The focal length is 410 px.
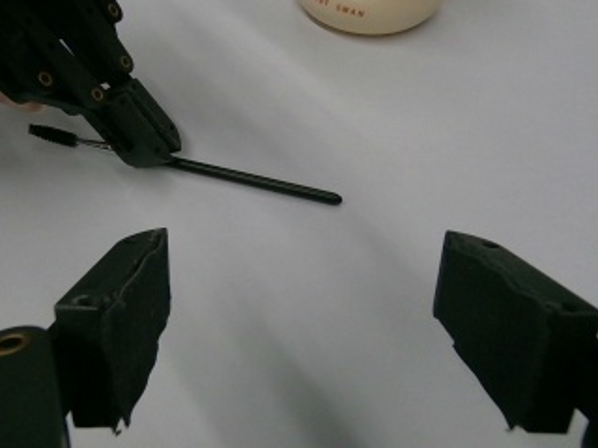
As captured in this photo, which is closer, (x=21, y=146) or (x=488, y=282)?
(x=488, y=282)

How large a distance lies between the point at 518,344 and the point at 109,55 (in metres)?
0.191

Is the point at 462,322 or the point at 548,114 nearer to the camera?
the point at 462,322

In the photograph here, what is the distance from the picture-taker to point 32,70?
5.90 inches

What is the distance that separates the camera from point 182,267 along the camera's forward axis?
0.583 feet

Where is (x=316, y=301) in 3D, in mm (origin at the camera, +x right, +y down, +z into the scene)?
(7, 33, 173)

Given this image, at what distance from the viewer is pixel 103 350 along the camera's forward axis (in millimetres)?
65

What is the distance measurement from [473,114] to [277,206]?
0.413 feet

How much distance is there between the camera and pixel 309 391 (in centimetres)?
15.3

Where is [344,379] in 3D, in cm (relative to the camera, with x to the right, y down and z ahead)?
(1.7, 5.9, 15.6)

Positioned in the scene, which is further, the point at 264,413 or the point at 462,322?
the point at 264,413

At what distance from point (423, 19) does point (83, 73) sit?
8.31 inches

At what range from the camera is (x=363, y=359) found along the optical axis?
161 mm

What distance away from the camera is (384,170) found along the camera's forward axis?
0.212 m

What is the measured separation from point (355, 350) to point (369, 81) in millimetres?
161

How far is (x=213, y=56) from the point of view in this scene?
25.7 cm

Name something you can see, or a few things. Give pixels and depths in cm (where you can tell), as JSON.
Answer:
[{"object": "wand", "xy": [260, 182], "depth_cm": 20.2}, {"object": "holder", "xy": [372, 14]}]

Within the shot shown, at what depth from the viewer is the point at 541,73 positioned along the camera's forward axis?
257 mm
